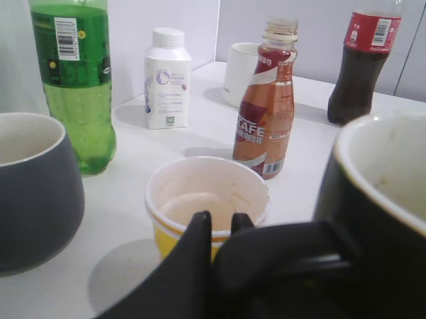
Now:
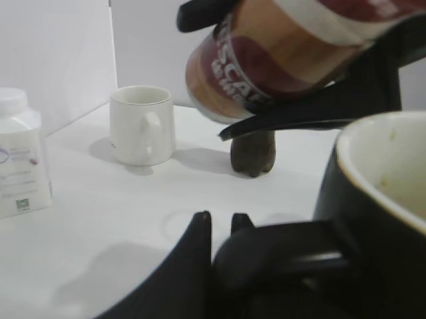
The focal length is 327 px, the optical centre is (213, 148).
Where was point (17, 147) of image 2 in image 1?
[176, 73]
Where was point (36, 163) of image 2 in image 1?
[185, 88]
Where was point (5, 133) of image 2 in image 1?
[170, 60]
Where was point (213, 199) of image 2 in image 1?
[316, 137]
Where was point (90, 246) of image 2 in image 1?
[224, 154]
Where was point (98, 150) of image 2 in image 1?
[211, 95]
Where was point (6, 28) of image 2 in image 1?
out of view
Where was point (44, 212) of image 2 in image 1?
[184, 130]
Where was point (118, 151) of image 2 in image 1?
[231, 95]
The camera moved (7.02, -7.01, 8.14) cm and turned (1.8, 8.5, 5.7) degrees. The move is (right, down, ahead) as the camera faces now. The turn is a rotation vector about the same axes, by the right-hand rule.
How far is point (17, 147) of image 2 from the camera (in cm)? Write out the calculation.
Match in image 1: (176, 73)
Lens distortion: small
Without the rotation = (176, 73) rotated by (-1.8, -8.5, -5.7) degrees = (119, 88)
Shift in x = 119 - 17 = 102 px
Pixels from centre = 119 - 213 = -94 px
Depth = (focal length * move right - pixels from centre * move ahead) / shift = (327 * 7.02 - (-94) * 8.14) / 102 = (2295.54 - (-765.16)) / 102 = 3060.7 / 102 = 30.0 cm
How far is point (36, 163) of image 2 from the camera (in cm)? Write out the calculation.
Match in image 1: (185, 88)
Lens distortion: small
Without the rotation = (185, 88) rotated by (-1.8, -8.5, -5.7) degrees = (130, 103)
Shift in x = 130 - 36 = 94 px
Pixels from centre = 130 - 213 = -83 px
Depth = (focal length * move right - pixels from centre * move ahead) / shift = (327 * 7.02 - (-83) * 8.14) / 94 = (2295.54 - (-675.62)) / 94 = 2971.16 / 94 = 31.6 cm
